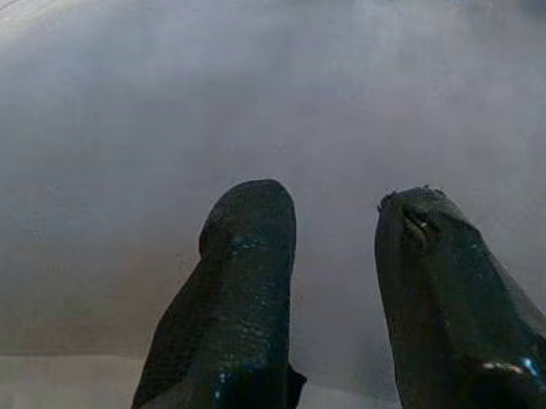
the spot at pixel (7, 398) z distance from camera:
295 millimetres
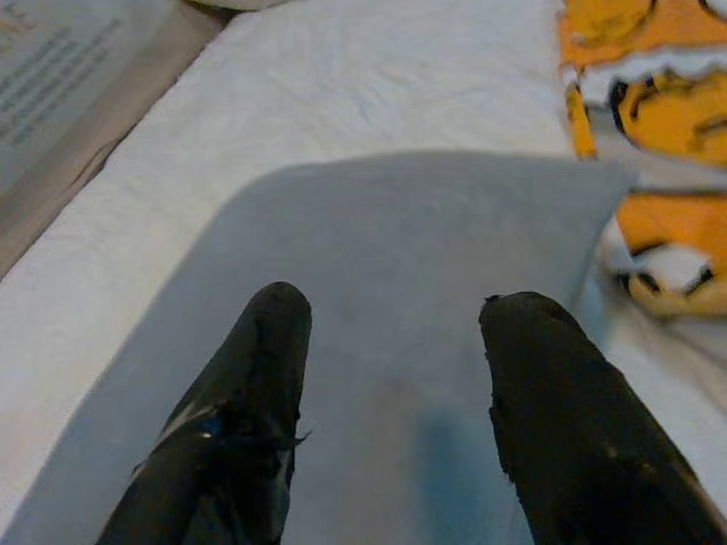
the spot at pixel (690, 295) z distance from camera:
262 millimetres
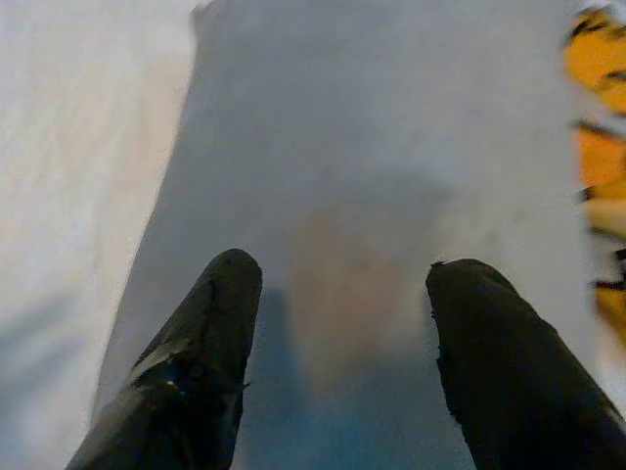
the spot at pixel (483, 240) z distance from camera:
137 millimetres
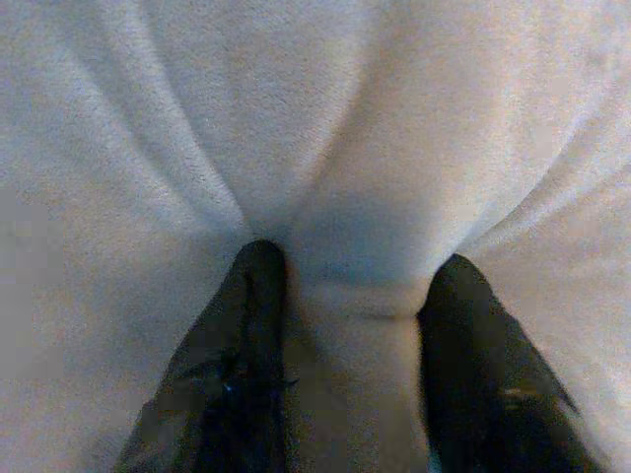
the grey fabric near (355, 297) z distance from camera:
79 millimetres
